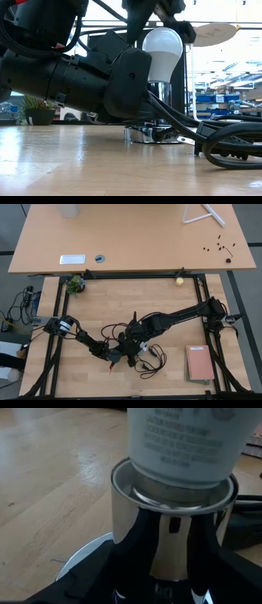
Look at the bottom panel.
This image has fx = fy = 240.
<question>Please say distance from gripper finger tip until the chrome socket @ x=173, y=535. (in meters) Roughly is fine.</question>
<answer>0.04</answer>
